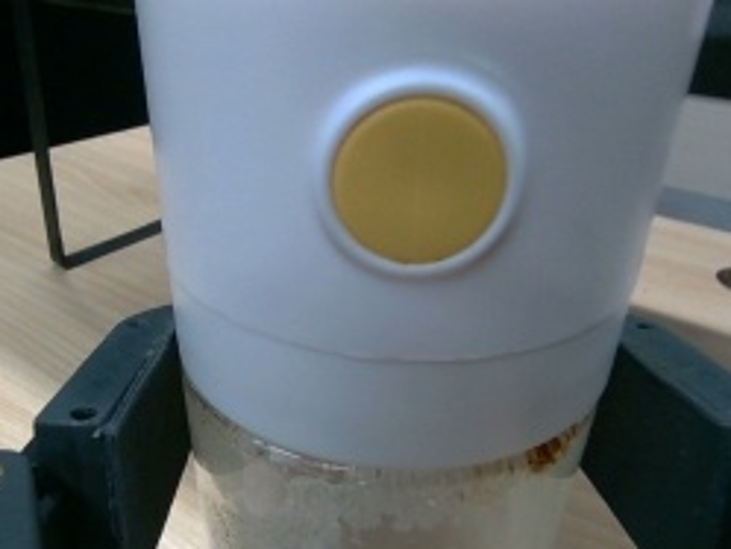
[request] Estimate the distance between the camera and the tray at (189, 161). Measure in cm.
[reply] I don't see the tray anywhere in the frame.
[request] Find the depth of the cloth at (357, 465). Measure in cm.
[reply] No cloth in view, so I can't say.
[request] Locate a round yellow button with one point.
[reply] (418, 180)
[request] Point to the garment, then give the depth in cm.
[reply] I'd need a view that shows the garment, and this one doesn't.
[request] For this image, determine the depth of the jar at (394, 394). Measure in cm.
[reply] 6.3 cm.
